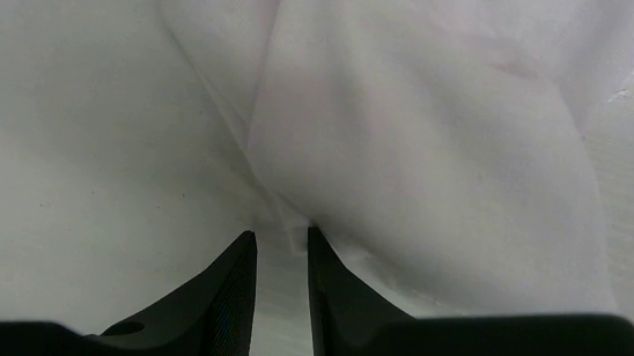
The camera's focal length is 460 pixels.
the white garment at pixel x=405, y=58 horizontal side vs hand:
right
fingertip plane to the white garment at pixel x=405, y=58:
1.2in
